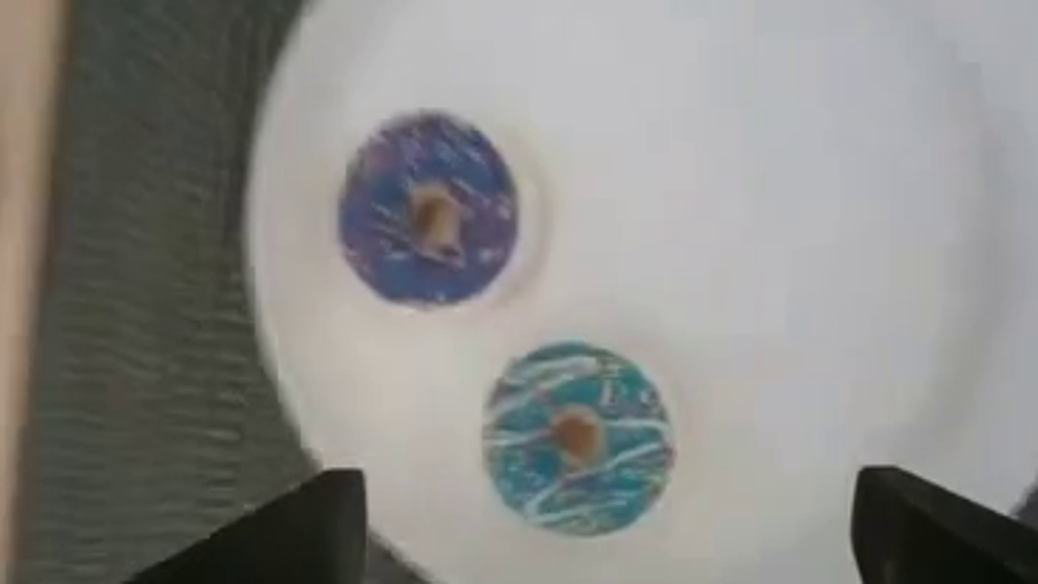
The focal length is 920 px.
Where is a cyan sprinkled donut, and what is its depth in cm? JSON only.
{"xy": [574, 418], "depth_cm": 21.3}
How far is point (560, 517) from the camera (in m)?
0.214
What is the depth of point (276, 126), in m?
0.218
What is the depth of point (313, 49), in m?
0.218
